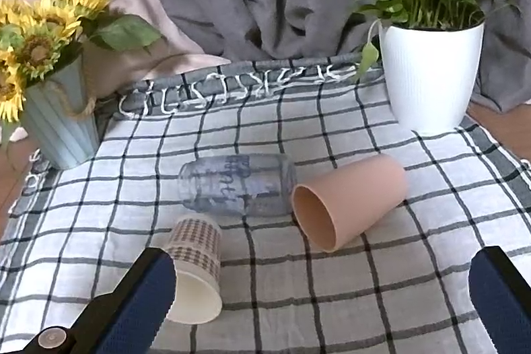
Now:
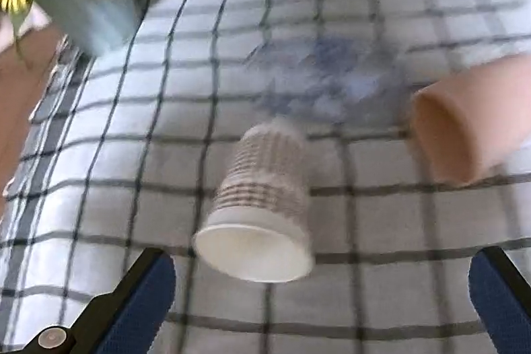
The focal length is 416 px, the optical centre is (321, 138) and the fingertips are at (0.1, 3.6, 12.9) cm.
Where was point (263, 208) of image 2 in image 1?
[196, 264]
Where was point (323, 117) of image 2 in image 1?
[234, 213]
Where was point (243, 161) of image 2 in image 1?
[180, 235]
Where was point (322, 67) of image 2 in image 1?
[237, 178]
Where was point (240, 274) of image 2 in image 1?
[173, 317]
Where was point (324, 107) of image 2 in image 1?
[236, 206]
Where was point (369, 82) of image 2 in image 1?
[270, 187]
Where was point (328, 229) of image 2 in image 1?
[236, 287]
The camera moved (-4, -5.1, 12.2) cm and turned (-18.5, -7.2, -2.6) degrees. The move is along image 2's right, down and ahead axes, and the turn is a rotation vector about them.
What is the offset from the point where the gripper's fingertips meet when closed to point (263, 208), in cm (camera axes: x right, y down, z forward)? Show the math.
Match in image 1: (196, 264)
Lens distortion: too large to triangulate
Depth ≈ 23.6 cm
Right of the camera = (x - centre x) × depth / focal length = (263 - 321) × 23.6 / 416 = -3.3 cm
Down from the camera = (y - centre y) × depth / focal length = (208 - 138) × 23.6 / 416 = 4.0 cm
From the fingertips = (right, down, depth) - fingertips = (-3.3, 4.0, 23.6) - (0.1, 3.6, 12.9) = (-3.4, 0.4, 10.7) cm
If I closed now, would that point be between the fingertips? no
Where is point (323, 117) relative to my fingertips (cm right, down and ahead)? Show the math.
Match in image 1: (234, 213)
Lens distortion: small
Corrected for the turn = (234, 213) rotated by (18.5, 7.2, 2.6) degrees = (288, 74)
Shift in y = 74 - 117 = -43 px
Pixels from centre = 74 - 138 = -64 px
Depth = (focal length × move down - pixels from centre × move ahead) / shift = (416 × (-5.1) - (-64) × 12.2) / (-43) = (-2121.6 - (-780.8)) / (-43) = -1340.8 / (-43) = 31.2 cm
Right of the camera = (x - centre x) × depth / focal length = (323 - 321) × 31.2 / 416 = 0.1 cm
Down from the camera = (y - centre y) × depth / focal length = (117 - 138) × 31.2 / 416 = -1.6 cm
From the fingertips = (right, down, depth) - fingertips = (0.1, -1.6, 31.2) - (0.1, 3.6, 12.9) = (0.0, -5.2, 18.3) cm
If I closed now, would that point be between the fingertips? no
